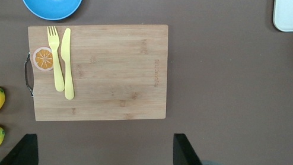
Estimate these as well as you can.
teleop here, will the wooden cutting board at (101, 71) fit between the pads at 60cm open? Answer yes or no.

yes

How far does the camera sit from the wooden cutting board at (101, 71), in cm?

That's 55.7cm.

